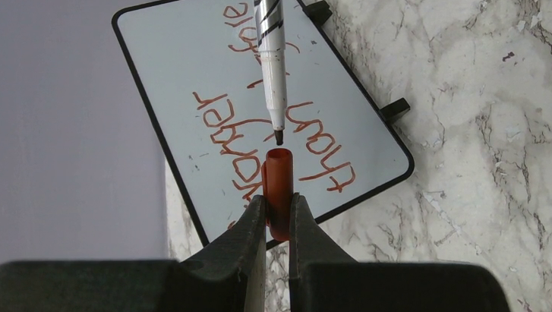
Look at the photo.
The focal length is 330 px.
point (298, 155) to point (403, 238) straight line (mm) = 152
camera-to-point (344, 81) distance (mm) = 348
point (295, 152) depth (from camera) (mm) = 307
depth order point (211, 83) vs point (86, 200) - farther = point (86, 200)
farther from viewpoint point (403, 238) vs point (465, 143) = point (403, 238)
